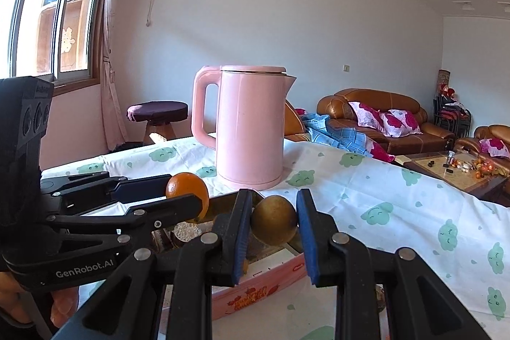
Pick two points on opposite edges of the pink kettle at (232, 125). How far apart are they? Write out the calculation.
True size ≈ 18.9 cm
Opposite edges: (191, 122), (284, 129)
Apparent size = √((284 − 191)² + (129 − 122)²) = 93 px
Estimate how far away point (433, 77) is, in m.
3.43
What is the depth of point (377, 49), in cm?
288.7
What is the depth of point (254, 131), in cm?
39.3
